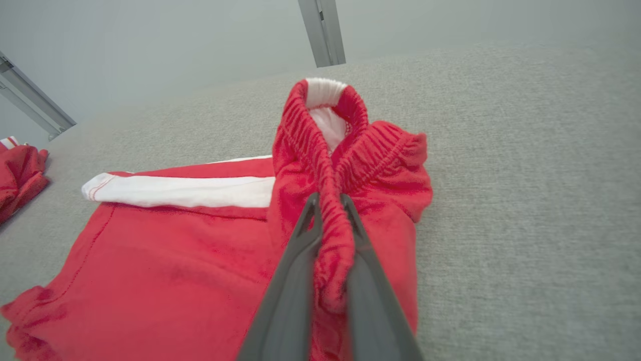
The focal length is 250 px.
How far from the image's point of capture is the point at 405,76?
0.245 meters

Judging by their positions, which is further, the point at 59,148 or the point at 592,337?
the point at 59,148

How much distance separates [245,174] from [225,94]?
0.683 feet

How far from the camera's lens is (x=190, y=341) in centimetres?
11.9

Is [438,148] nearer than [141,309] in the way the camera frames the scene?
No

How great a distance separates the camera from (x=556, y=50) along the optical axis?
8.64 inches

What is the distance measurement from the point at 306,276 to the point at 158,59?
2.658ft

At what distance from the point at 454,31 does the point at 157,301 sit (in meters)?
0.632

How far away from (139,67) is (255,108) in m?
0.641

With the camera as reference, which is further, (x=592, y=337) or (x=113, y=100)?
(x=113, y=100)

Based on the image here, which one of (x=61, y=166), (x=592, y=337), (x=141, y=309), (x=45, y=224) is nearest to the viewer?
(x=592, y=337)

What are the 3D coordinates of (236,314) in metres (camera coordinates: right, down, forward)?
(-0.042, 0.068, 0.123)

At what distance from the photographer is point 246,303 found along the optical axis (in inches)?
4.91

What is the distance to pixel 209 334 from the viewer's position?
0.120 metres

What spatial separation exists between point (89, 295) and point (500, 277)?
23.7 centimetres

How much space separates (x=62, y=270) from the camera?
0.178 m

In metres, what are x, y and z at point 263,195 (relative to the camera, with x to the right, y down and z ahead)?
(-0.035, 0.011, 0.155)

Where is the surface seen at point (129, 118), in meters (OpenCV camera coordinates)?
(-0.291, -0.093, 0.374)

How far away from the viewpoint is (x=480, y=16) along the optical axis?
47.0 cm

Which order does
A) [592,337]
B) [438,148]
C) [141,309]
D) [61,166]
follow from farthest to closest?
[61,166] → [438,148] → [141,309] → [592,337]

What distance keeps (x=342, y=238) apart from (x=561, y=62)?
0.874ft

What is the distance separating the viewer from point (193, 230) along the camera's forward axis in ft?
0.530

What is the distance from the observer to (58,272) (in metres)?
0.191
